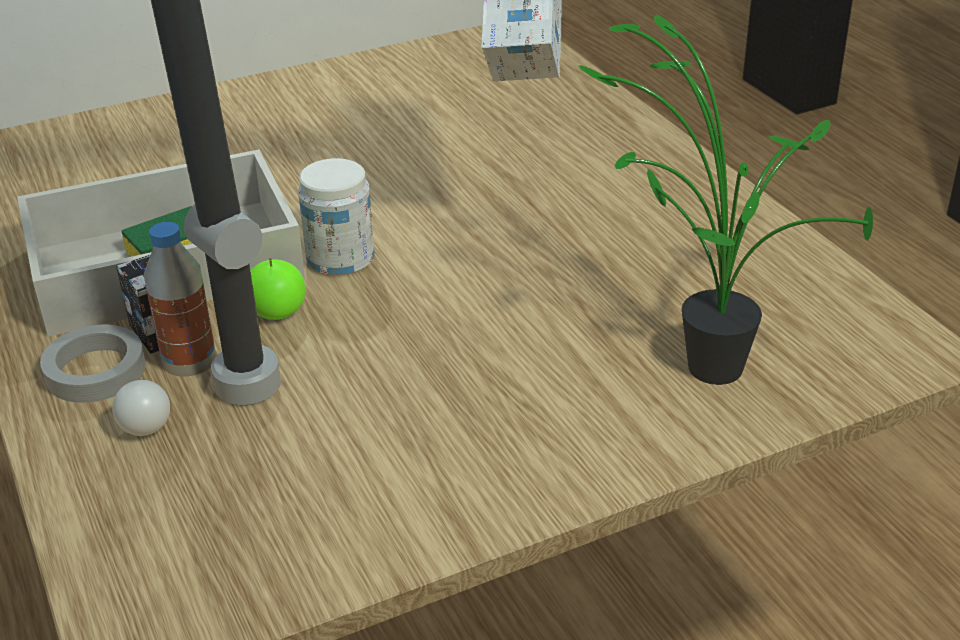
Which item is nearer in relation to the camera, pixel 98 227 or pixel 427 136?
pixel 98 227

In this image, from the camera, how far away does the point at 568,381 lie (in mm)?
1371

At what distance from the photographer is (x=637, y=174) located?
1.73 m

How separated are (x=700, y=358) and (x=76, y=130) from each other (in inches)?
40.06

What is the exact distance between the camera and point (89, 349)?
1429mm

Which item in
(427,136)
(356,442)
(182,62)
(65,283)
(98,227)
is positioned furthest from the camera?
(427,136)

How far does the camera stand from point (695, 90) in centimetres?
122.4

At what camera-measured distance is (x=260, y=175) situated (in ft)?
5.34

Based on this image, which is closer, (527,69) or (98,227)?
(527,69)

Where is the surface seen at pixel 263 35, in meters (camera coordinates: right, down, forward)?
(-0.333, -0.437, 1.978)

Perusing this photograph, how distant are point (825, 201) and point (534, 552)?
7.180ft

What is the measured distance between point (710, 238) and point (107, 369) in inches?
26.09

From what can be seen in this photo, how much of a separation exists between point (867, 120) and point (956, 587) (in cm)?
169.8

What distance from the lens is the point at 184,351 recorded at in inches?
54.02

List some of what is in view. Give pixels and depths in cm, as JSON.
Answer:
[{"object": "bottle", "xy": [178, 304], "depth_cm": 133.7}, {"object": "jar", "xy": [336, 216], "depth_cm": 148.9}]

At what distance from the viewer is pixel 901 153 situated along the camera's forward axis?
3.35 m

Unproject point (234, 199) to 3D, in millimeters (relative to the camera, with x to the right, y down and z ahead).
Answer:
(-235, -115, 1230)

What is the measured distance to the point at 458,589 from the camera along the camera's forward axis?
116.8cm
